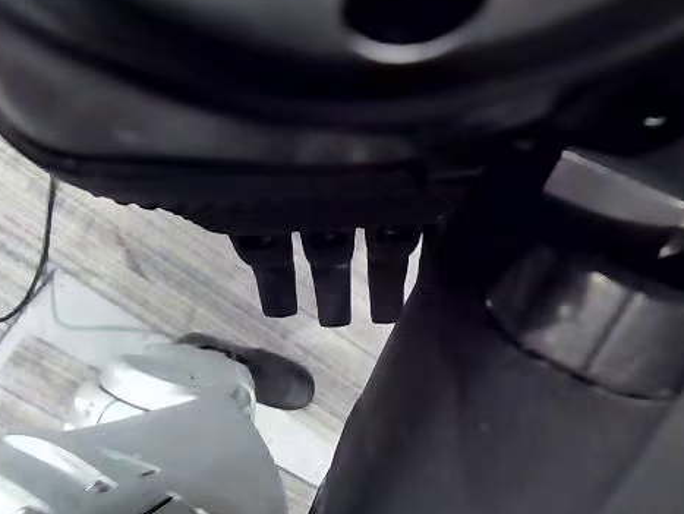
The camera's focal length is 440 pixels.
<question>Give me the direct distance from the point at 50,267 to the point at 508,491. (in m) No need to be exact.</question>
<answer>~0.67m</answer>
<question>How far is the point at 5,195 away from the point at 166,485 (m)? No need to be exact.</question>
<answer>Roughly 0.59m in a straight line.</answer>
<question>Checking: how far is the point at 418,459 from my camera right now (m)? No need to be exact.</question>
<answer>It's 0.06m away.</answer>
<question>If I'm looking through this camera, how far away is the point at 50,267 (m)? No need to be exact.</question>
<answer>Around 0.60m.</answer>
